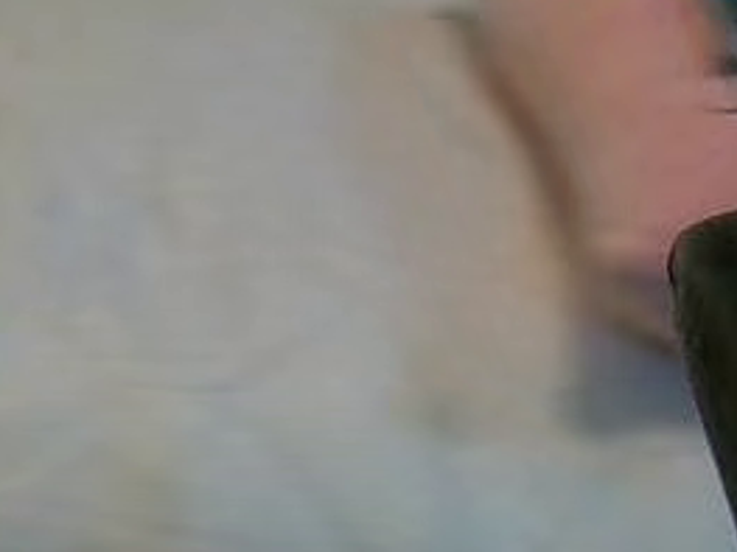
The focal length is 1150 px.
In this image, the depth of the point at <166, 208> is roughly 50.9 centimetres.
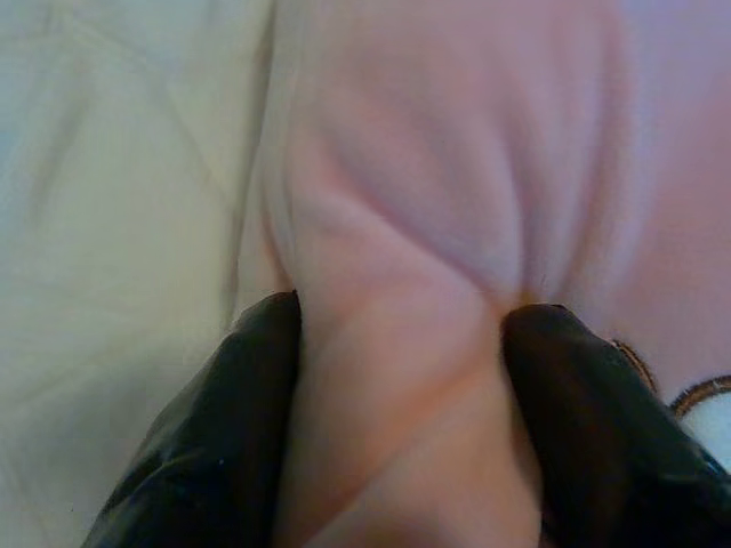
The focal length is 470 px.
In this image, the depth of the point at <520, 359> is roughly 8.2 centimetres.
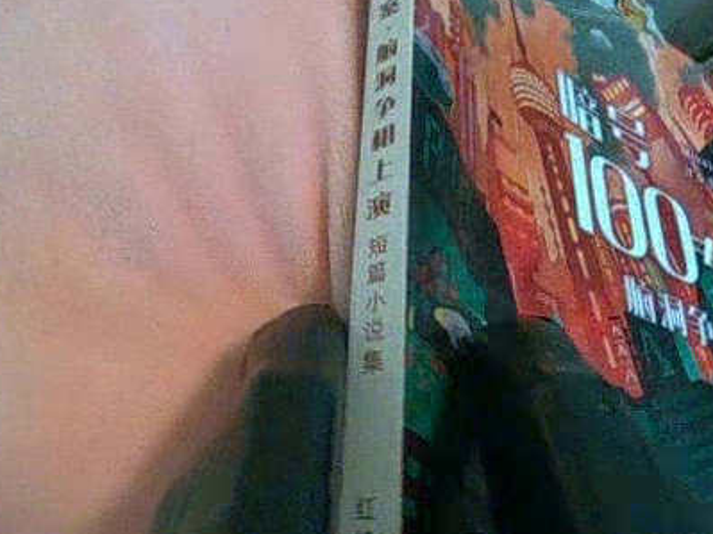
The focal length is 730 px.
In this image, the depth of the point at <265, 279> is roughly 10.3 centimetres.
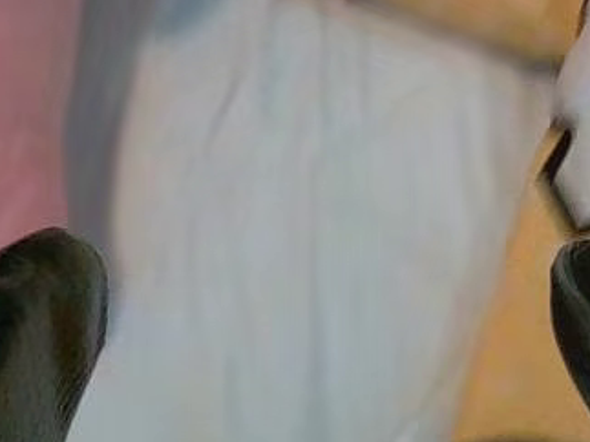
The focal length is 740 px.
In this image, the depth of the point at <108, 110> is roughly 34.6 centimetres.
